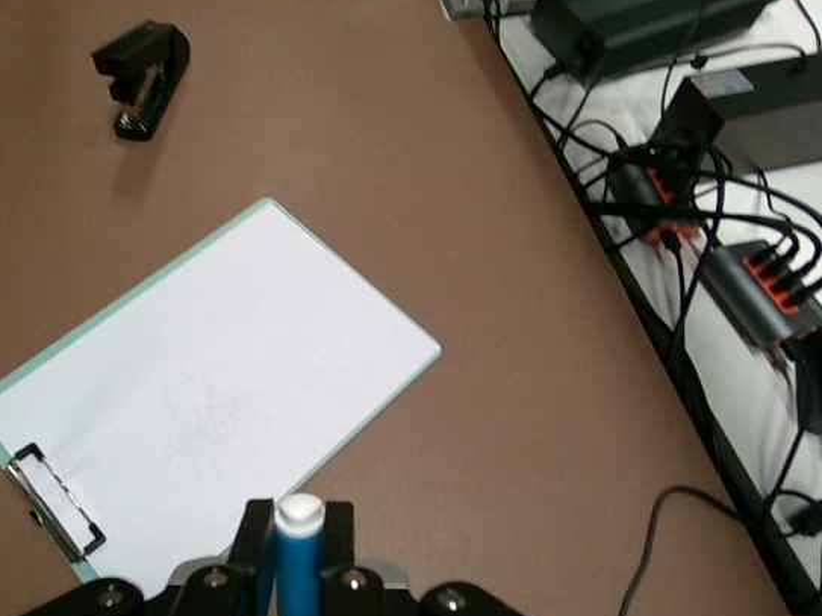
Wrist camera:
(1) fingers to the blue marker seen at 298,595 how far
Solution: 17 millimeters
